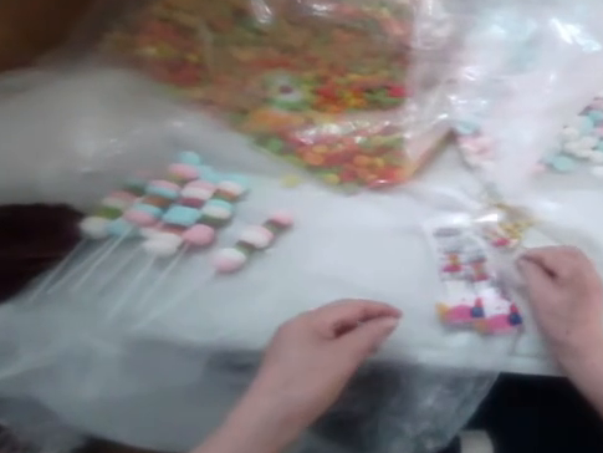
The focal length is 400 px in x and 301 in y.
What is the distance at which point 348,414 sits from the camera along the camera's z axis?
360 mm

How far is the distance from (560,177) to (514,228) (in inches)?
4.69

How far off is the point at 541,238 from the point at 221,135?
415 mm

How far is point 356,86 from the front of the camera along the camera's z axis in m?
0.56

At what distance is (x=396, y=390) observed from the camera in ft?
1.17

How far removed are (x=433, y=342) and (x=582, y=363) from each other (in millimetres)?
137

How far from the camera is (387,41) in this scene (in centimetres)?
56.6

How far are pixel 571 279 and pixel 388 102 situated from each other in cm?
38.1

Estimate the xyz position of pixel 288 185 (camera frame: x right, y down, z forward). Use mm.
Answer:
(-13, -65, 511)

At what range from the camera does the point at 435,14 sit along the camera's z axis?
1.624 ft

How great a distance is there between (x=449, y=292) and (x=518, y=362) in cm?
10.7

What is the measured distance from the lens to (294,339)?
0.987 ft

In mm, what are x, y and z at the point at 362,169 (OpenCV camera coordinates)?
(68, -88, 481)

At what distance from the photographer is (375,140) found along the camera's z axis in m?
0.47

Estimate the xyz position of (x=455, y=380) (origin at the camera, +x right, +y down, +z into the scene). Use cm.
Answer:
(12.8, 17.7, 34.5)

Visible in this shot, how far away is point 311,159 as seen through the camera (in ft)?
1.63

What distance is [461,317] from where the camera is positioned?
384mm
